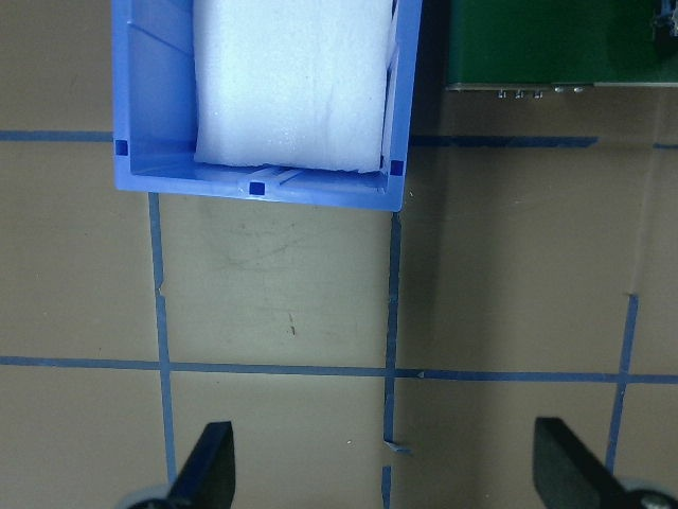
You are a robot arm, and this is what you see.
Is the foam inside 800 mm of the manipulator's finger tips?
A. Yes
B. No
A

